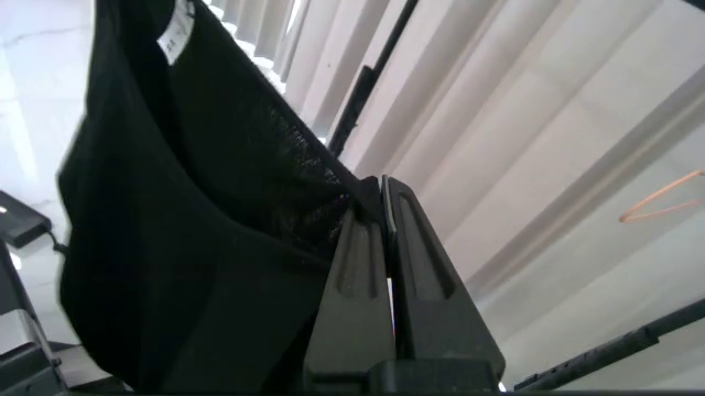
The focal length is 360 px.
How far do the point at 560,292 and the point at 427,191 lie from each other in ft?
1.77

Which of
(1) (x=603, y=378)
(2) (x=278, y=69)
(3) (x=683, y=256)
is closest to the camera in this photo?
(3) (x=683, y=256)

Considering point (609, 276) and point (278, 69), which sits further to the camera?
point (278, 69)

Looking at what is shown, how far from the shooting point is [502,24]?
1.05 m

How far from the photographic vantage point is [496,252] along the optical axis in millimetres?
1192

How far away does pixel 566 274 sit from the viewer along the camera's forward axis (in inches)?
40.81

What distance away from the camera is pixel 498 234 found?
1171 mm

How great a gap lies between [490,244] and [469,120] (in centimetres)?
42.7

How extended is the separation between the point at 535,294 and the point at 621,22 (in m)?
0.78

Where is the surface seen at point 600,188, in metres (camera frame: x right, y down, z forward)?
(0.673, -0.020, 0.941)

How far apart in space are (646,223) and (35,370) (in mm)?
1222

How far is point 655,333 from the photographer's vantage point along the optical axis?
514 mm

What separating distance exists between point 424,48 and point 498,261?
0.77m

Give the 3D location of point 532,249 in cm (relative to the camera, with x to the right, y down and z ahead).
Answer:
(57.1, 16.6, 110.4)

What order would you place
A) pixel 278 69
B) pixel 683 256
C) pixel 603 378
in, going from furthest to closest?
pixel 278 69, pixel 603 378, pixel 683 256

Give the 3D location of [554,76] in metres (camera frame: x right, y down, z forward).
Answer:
(0.562, -0.329, 0.967)

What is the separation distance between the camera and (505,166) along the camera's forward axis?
111.5 cm

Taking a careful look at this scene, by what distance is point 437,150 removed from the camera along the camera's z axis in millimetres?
1304

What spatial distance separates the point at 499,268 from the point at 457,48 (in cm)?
75.7

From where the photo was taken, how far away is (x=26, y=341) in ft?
1.38

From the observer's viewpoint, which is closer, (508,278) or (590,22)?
(590,22)

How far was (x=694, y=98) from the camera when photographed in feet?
2.56

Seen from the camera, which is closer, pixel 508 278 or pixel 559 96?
pixel 559 96
